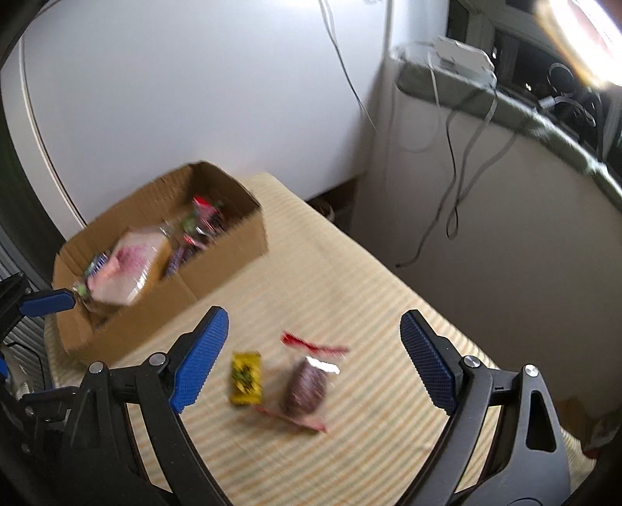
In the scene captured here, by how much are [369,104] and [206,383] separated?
56.7 centimetres

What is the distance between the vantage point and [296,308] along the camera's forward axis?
223mm

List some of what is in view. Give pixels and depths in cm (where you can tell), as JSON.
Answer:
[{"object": "small yellow crinkly packet", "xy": [245, 378], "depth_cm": 17.0}, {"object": "open brown cardboard box", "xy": [218, 268], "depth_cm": 21.7}, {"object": "soft clear-wrapped dark sweet", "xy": [305, 387]}, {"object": "striped beige tabletop", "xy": [350, 272], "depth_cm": 25.0}]

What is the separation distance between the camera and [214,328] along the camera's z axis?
0.307 feet

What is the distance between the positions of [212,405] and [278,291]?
0.13m

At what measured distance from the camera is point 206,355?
0.08 meters

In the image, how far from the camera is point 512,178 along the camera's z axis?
0.999 ft

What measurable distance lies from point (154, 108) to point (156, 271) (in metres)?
0.20

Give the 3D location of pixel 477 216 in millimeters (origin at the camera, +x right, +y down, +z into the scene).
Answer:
(336, -60, 404)

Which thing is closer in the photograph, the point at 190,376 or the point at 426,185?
the point at 190,376

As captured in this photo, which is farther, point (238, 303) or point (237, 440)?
point (238, 303)

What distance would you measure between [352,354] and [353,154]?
18.57 inches

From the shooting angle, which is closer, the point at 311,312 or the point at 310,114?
the point at 311,312

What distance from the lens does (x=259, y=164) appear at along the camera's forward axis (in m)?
0.40

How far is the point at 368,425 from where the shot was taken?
0.15 m

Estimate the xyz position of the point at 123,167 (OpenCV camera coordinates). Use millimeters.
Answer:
(-253, -105, 235)

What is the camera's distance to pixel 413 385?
0.17 metres

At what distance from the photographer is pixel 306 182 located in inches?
19.78
